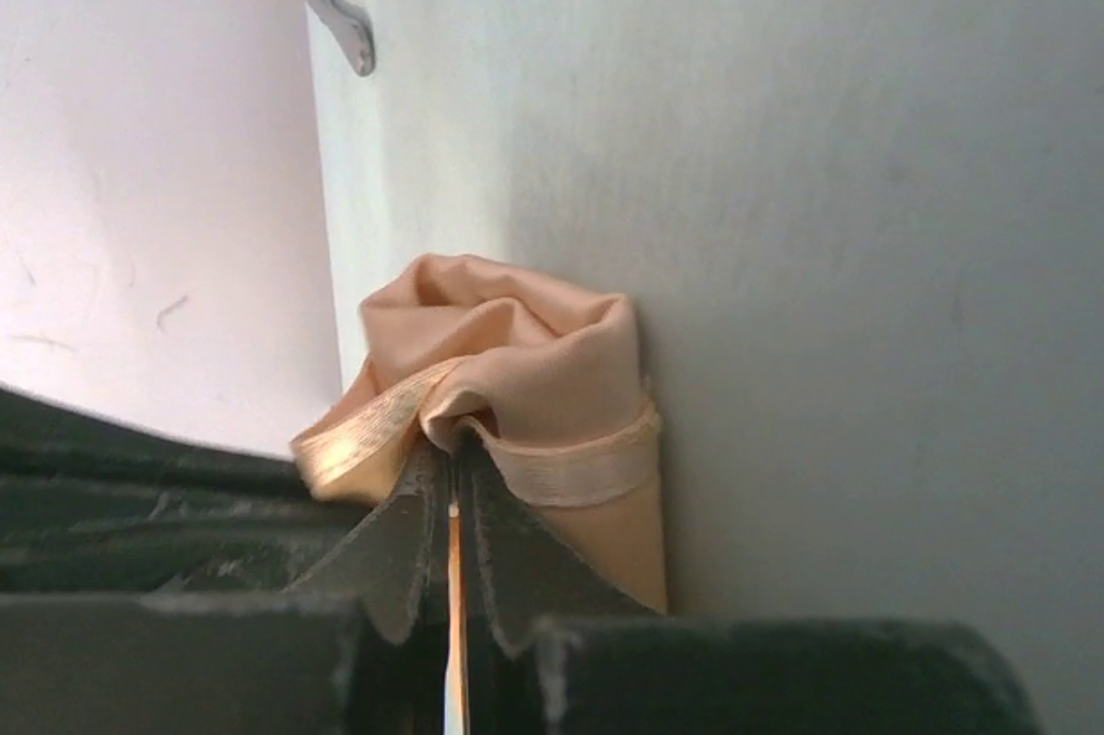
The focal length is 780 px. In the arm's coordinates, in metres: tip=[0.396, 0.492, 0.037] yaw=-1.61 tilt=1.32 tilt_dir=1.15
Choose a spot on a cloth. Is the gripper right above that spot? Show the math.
Cloth: pixel (577, 417)
Going straight down, the gripper lands at: (455, 443)
Gap right in the image ≈ 0.035 m
Gap up in the image ≈ 0.028 m
Image right, in the arm's axes = (cos(yaw), sin(yaw)) = (cos(-1.61), sin(-1.61)) = (-0.039, -0.999)
Image up, in the arm's axes = (-sin(yaw), cos(yaw)) = (0.999, -0.039)
Move = gap right × image right + gap up × image up = 0.035 × (-0.039, -0.999) + 0.028 × (0.999, -0.039) = (0.027, -0.036) m
Goal = tip + move = (0.396, 0.492) + (0.027, -0.036) = (0.423, 0.456) m
Length of the move = √(0.027² + (-0.036)²) = 0.045 m
Lined up (within 0.02 m)? 0.045 ≥ 0.02, so no
